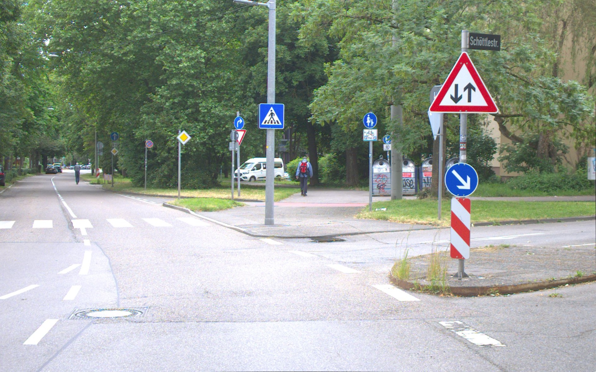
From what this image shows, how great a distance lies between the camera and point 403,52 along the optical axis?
30.4m

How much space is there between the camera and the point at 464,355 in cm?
873

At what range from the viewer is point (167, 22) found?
2348 inches

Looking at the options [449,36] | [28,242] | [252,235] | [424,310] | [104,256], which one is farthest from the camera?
[449,36]

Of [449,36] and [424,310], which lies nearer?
[424,310]

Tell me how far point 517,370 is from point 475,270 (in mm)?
6520

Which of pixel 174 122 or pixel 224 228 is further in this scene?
pixel 174 122

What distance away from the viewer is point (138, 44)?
196ft

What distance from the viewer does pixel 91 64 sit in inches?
2430

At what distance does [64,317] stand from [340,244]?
1116 cm

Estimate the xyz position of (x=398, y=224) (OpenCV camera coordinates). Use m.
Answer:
(2.44, 1.02, 25.42)

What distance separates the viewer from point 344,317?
1092cm

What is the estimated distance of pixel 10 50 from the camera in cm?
3302

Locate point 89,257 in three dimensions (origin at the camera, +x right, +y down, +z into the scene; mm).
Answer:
(-3497, 1264, 18032)

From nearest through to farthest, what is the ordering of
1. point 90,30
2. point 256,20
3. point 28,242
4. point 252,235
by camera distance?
point 28,242 → point 252,235 → point 256,20 → point 90,30

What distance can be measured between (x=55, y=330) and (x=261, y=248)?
10.2m

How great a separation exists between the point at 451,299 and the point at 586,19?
116 ft

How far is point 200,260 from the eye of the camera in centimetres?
1738

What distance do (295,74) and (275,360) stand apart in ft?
164

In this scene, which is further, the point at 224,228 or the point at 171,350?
the point at 224,228

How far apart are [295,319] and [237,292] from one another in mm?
2486

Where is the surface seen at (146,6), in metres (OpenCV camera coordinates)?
(-8.44, -9.81, 59.85)

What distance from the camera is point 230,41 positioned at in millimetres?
72310
